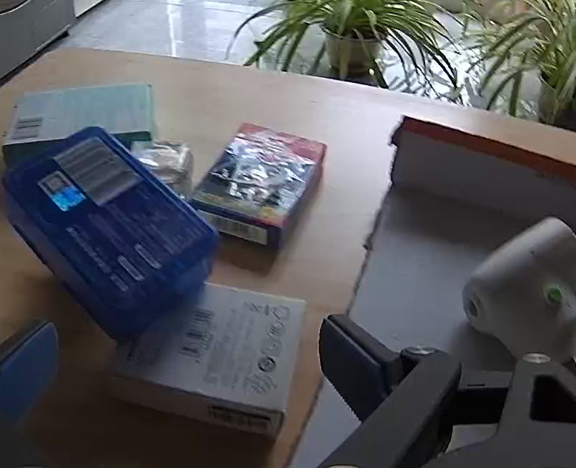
How far does the camera sit from pixel (244, 181)?
Answer:
30.5 centimeters.
I need to know: is pixel (100, 133) nearer the camera than pixel (405, 446) is? Write 1 for yes and 0 for no.
Answer:
0
Now find how far pixel (405, 446) is from pixel (410, 56).
Answer:
117.8 centimeters.
Which is nearer in depth, pixel (276, 376) or pixel (410, 56)?
Answer:
Pixel (276, 376).
